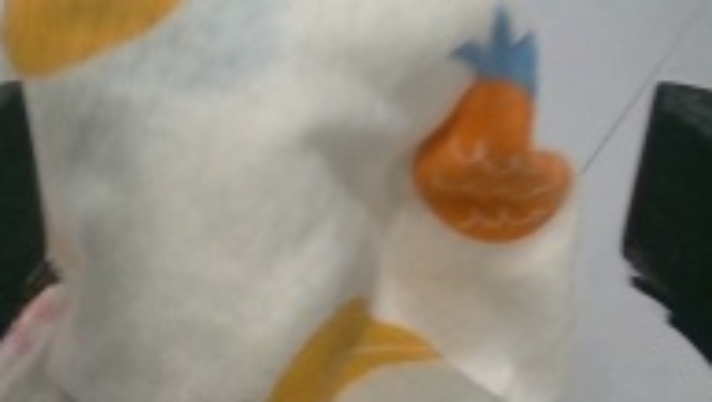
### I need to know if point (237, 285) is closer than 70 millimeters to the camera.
No

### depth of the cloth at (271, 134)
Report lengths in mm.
Depth: 99 millimeters.

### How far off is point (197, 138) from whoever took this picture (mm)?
That's 97 millimeters.

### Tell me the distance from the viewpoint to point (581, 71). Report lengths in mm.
Point (581, 71) sits about 211 millimeters away.

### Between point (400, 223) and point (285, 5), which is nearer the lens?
Point (285, 5) is the nearer one.

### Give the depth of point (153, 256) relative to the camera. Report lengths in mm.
The camera is 95 millimeters from point (153, 256).

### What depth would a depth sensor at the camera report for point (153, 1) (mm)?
Approximately 104 millimeters.

